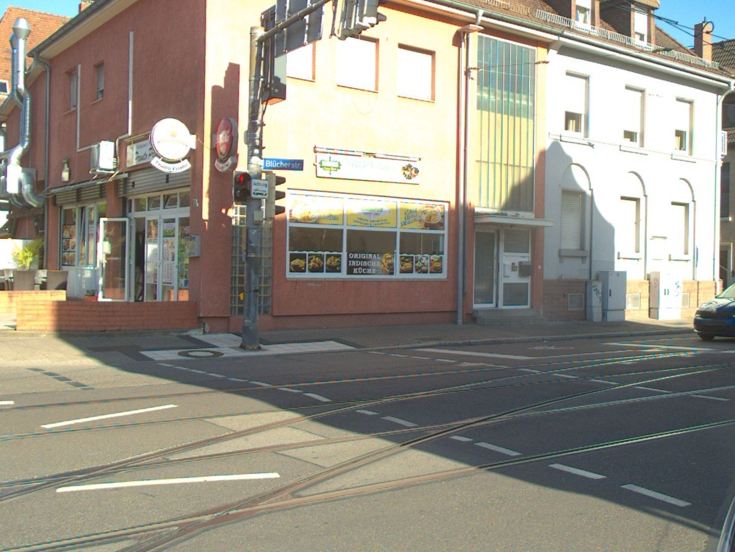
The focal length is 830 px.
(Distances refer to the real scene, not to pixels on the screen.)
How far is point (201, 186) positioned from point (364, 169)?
3868mm

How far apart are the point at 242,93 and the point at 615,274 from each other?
12167 millimetres

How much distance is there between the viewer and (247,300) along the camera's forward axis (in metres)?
15.6

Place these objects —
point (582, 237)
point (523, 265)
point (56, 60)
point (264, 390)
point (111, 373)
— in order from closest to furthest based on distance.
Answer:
point (264, 390) → point (111, 373) → point (523, 265) → point (582, 237) → point (56, 60)

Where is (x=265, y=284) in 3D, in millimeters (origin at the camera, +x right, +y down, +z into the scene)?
(-2175, 160, 17824)

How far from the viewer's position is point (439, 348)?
16.6 m

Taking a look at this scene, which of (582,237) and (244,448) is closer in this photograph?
(244,448)

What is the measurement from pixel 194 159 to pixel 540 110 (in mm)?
9850

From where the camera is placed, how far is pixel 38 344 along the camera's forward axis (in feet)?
50.0

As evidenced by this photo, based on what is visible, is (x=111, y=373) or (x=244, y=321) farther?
(x=244, y=321)

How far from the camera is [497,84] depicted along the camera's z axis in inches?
845

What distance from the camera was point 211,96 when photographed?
55.4ft

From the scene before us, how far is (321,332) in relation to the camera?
59.3 ft

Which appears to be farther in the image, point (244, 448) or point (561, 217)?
point (561, 217)

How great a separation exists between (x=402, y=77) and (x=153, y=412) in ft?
42.5

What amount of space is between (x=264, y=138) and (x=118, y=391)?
8299 millimetres

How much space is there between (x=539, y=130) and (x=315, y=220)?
750 centimetres

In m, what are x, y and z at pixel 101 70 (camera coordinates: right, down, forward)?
(-7.25, -5.34, 22.98)

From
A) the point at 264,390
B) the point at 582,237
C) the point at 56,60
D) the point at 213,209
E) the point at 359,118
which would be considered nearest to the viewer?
the point at 264,390

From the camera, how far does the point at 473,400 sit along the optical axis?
374 inches

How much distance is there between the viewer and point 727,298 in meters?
19.0

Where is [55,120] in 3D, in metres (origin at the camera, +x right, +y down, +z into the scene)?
(-9.59, -4.56, 26.09)

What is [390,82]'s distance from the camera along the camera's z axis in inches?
765
